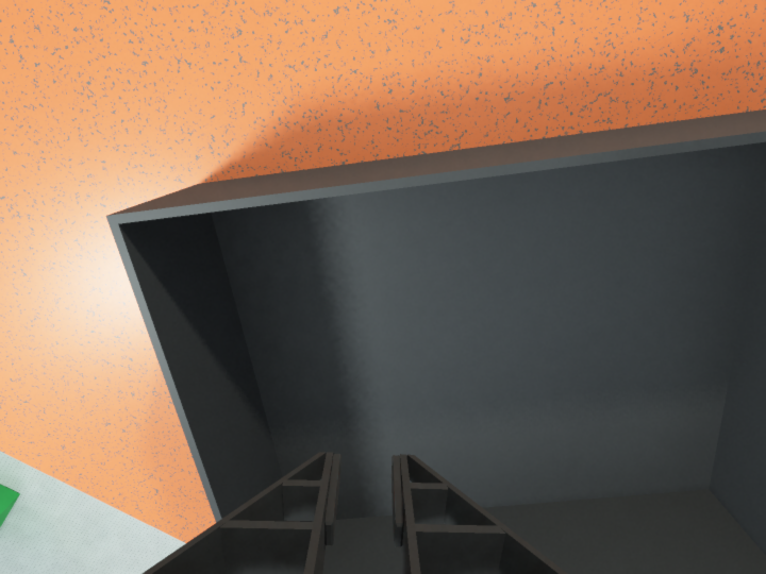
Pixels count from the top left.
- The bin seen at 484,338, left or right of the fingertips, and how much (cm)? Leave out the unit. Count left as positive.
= -7
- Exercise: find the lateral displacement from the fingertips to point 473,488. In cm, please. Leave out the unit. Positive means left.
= -7
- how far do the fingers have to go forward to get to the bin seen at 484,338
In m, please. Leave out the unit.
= 0.16
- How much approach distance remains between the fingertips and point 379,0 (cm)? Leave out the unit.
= 16
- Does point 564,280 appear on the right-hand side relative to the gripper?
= yes
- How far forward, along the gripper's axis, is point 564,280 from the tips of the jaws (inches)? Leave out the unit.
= 6
